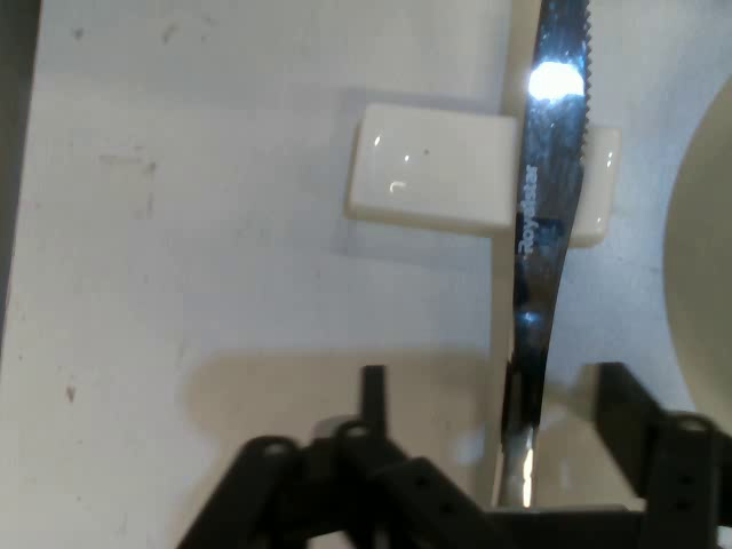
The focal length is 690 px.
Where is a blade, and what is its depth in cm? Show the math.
Pixel: (550, 170)
Edge pixels: (515, 249), (565, 254)
Apparent size = sqrt((565 - 515)^2 + (254 - 249)^2) = 50 px
Real size: about 1.4 cm
Depth = focal length * real size / apparent size = 690 * 1.4 / 50 = 19.3 cm
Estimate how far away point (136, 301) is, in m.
0.224
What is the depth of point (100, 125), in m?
0.227
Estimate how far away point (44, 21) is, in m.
0.231
